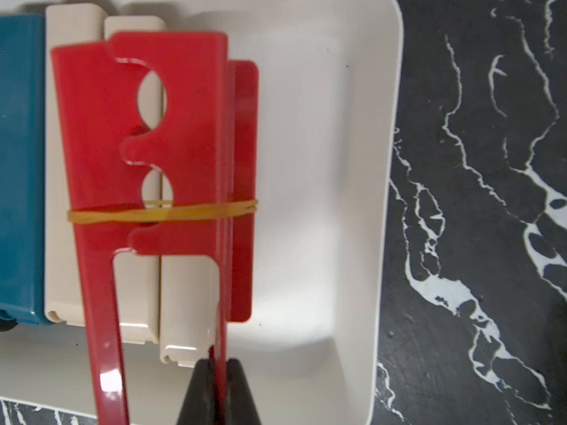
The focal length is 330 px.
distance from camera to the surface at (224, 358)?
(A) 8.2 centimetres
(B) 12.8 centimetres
A
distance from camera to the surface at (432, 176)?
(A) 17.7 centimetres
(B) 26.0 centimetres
A
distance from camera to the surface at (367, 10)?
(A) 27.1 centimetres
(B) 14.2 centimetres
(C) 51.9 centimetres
B
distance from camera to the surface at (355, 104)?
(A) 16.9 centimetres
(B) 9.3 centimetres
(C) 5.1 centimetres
A
